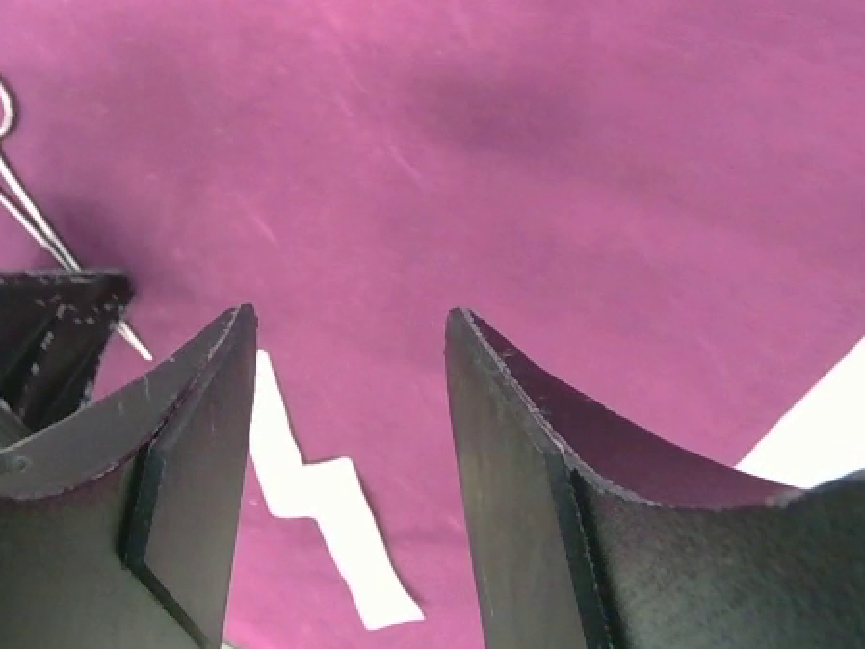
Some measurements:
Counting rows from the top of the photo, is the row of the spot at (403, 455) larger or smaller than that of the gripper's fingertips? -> Larger
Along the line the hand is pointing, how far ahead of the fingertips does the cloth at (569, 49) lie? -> ~7.6cm
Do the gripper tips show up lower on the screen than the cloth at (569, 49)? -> Yes
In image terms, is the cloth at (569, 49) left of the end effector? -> No
